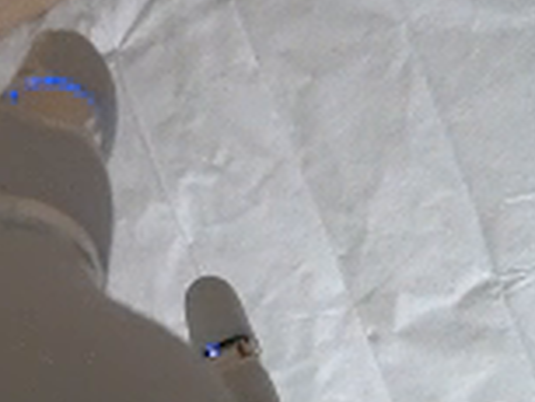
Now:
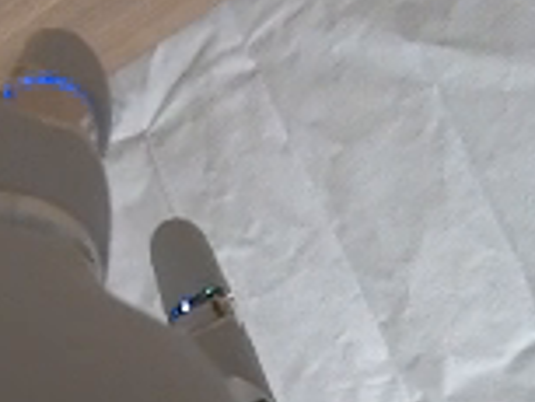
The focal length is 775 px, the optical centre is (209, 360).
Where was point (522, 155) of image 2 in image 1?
[483, 98]
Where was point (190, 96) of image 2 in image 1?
[162, 16]
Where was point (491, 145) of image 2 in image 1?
[454, 86]
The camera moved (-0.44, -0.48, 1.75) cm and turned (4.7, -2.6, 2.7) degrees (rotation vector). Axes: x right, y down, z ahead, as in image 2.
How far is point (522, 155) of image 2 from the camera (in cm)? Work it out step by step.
Same point in image 1: (483, 98)
Lens distortion: small, but non-square pixels can throw off triangulation
Depth ≈ 56.0 cm
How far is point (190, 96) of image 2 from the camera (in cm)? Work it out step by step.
Same point in image 1: (162, 16)
Lens distortion: small, but non-square pixels can throw off triangulation
Depth ≈ 65.4 cm
